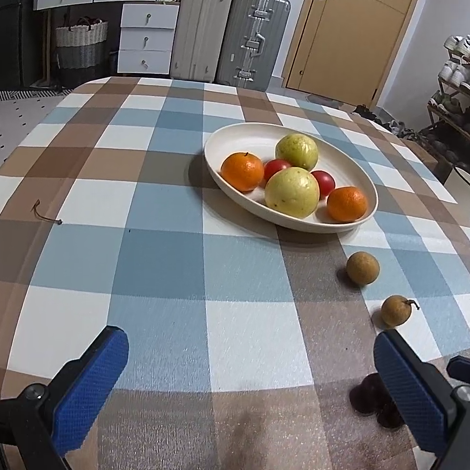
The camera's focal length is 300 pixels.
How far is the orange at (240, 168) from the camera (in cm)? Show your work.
Real size ≈ 3.9 cm
Edges: (228, 156), (257, 185)
Size in the image = √((257 − 228)² + (185 − 156)²) = 41 px
Distance from the camera = focal length × real size ÷ size in the image = 300 × 3.9 ÷ 41 = 28.5 cm
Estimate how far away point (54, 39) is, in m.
1.28
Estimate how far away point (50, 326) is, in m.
0.15
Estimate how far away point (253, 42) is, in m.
1.47
